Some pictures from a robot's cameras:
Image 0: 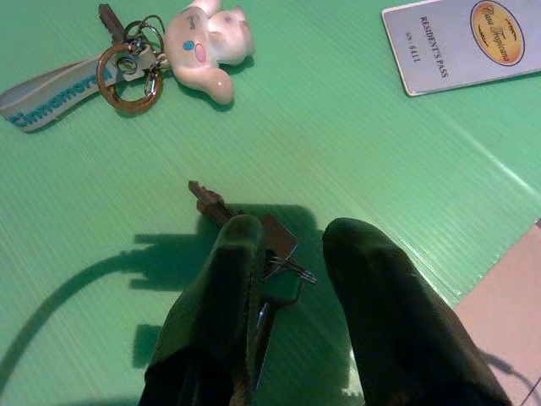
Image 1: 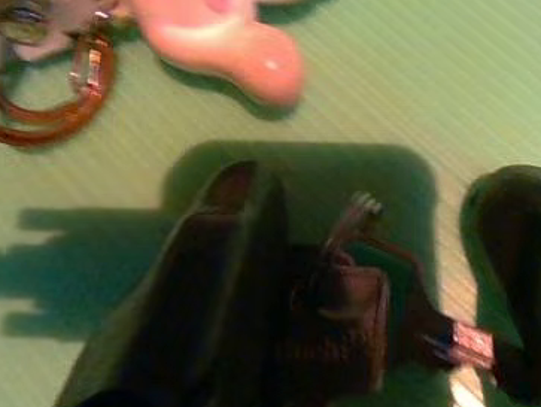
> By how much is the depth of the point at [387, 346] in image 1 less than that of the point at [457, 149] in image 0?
0.055 m
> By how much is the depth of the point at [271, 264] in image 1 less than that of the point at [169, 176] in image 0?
0.061 m
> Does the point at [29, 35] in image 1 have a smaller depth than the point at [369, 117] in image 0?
Yes
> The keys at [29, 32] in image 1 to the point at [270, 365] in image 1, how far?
0.073 m
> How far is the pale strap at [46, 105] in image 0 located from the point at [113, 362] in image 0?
0.118 m
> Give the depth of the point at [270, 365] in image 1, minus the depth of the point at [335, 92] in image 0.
-0.072 m
